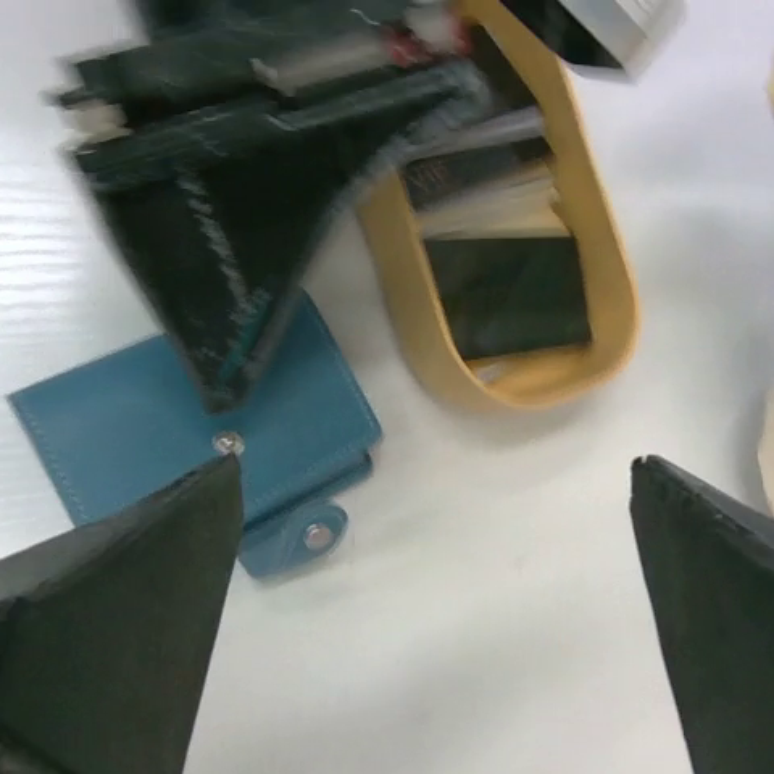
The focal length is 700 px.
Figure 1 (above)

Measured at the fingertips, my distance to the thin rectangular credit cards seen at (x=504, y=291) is 6.3 inches.
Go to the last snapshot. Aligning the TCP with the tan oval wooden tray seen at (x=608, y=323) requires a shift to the right.
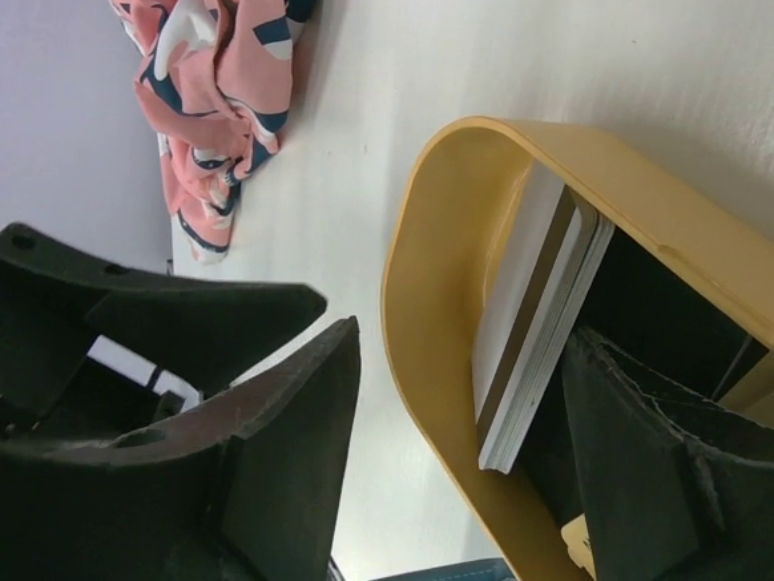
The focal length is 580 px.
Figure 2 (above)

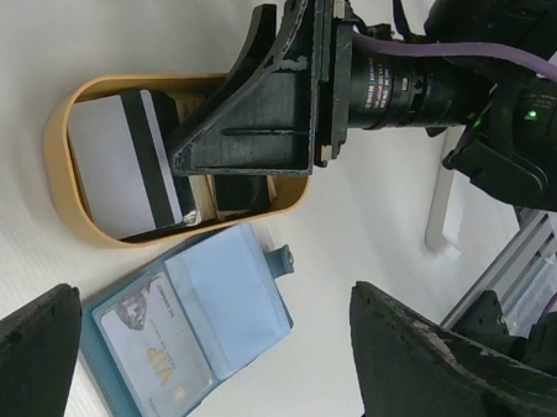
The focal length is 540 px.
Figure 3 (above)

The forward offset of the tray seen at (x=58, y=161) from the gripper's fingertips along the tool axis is 5.7 inches.
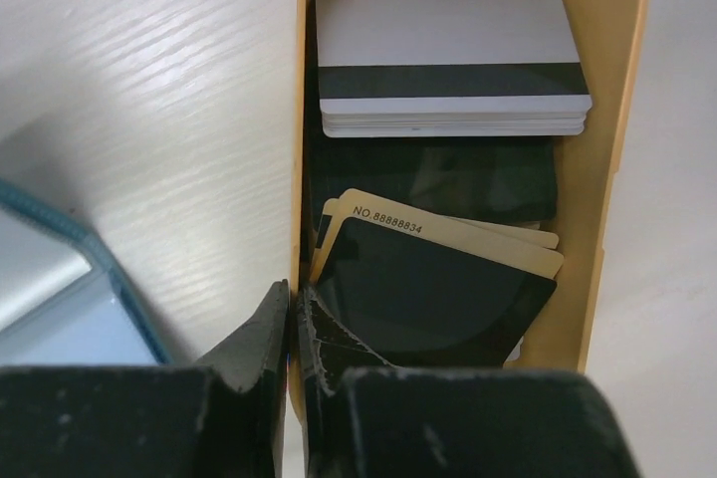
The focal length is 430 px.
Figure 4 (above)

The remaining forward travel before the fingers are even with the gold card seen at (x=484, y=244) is 0.6 inches.
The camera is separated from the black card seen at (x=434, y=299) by 6.3 inches.
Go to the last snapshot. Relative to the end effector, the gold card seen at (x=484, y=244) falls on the right.
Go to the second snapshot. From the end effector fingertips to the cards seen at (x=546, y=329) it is 0.9 inches.
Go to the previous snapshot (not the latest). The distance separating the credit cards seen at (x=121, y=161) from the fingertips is 7.8 inches.
